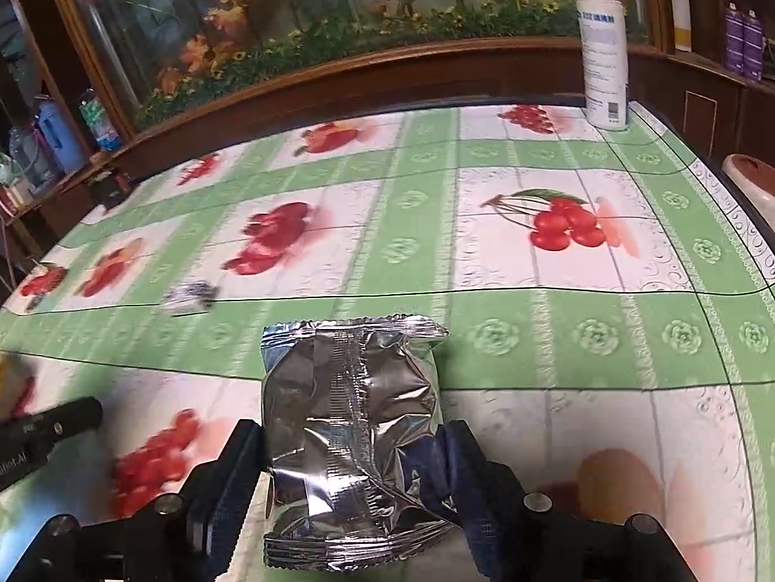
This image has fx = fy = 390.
Camera-wise, the white spray bottle or the silver foil packet at pixel <351, 409>, which is closer?
the silver foil packet
The silver foil packet at pixel <351, 409> width?
4.9 centimetres
Could you tell me how far apart the silver foil packet at pixel <351, 409> and the white spray bottle at pixel <608, 86> really are?
36.4 centimetres
